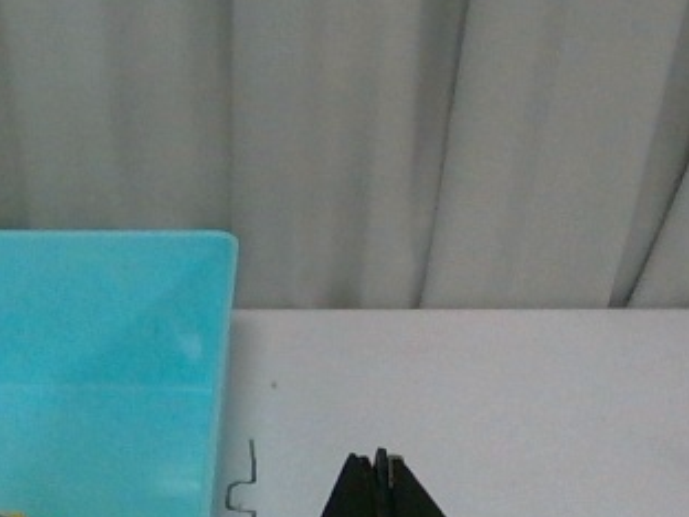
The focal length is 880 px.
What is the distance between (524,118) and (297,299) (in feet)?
0.631

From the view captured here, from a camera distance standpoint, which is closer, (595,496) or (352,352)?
(595,496)

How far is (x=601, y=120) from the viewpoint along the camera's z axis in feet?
1.735

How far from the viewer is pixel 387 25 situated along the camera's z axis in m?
0.497

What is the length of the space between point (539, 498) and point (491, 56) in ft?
0.794

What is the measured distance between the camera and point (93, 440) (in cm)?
47.9

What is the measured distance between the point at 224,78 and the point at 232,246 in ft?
0.351

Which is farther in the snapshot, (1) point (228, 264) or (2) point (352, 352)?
(2) point (352, 352)

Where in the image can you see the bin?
(14, 312)

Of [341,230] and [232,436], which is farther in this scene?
[341,230]

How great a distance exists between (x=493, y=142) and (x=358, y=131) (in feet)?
0.263

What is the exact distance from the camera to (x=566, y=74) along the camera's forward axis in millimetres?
510

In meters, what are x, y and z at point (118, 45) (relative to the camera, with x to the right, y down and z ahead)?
(-0.127, -0.120, 0.489)

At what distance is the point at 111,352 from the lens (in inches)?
19.85

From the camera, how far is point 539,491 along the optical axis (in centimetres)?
47.9

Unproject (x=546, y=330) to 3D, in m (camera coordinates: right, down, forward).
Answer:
(0.135, 0.048, 0.604)

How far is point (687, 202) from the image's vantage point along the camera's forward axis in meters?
0.575

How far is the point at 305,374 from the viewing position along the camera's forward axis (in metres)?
0.546
